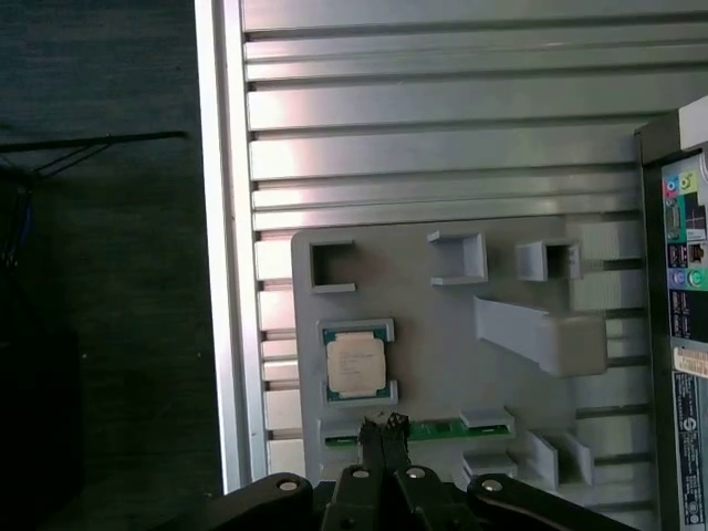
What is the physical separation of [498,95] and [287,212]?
0.637ft

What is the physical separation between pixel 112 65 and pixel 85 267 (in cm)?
55.5

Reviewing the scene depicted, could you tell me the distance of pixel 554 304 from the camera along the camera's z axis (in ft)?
1.145

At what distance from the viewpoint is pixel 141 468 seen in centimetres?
117.0

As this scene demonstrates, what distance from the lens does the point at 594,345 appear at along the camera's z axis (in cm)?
20.7

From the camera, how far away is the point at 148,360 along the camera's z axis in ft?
3.841

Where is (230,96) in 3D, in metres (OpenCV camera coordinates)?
(-0.097, -0.139, 0.347)

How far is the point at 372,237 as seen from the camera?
344mm

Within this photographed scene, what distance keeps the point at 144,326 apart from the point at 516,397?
3.532ft

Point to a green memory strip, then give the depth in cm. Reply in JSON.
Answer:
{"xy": [443, 427], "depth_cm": 33.4}

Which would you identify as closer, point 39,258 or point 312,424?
point 312,424

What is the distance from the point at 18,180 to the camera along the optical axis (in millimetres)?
1040

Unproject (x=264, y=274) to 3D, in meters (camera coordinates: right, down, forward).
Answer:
(-0.070, 0.003, 0.349)

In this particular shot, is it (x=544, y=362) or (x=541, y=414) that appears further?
(x=541, y=414)

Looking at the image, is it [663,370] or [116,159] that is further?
[116,159]

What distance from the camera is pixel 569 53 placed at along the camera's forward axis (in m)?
0.351

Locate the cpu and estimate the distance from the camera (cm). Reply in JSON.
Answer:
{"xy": [354, 363], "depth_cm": 32.8}

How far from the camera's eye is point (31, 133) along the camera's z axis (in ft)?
3.905

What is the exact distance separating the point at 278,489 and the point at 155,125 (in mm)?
1284
